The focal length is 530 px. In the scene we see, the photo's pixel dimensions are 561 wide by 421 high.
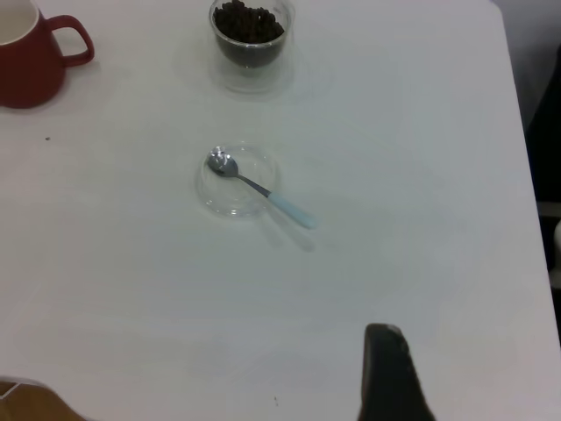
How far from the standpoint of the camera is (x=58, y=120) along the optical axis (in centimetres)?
56.8

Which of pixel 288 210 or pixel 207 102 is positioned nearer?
pixel 288 210

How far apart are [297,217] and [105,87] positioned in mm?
264

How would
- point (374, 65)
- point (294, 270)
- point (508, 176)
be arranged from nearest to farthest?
point (294, 270) < point (508, 176) < point (374, 65)

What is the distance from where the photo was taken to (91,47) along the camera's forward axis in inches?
22.79

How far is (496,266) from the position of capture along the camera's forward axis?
516 millimetres

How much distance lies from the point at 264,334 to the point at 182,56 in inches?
13.64

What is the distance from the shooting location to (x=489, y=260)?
0.519m

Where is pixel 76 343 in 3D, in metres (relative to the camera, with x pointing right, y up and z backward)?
(-0.167, -0.108, -0.451)

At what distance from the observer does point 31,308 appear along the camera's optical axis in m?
0.464

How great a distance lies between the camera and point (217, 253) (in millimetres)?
503

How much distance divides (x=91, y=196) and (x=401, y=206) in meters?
0.308

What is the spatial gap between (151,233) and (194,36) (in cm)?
27.2

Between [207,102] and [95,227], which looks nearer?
[95,227]

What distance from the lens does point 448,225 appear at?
21.08 inches

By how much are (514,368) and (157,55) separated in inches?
19.53

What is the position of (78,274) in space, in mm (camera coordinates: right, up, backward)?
(-177, -53, -482)

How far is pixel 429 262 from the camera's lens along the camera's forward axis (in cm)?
51.4

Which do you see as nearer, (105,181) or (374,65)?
(105,181)

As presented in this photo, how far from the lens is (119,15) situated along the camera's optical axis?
655mm

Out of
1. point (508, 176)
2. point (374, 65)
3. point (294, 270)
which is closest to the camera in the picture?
point (294, 270)

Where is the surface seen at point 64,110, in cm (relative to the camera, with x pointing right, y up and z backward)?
(-22.6, 11.3, -57.5)

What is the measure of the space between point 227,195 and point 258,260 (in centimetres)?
7.9
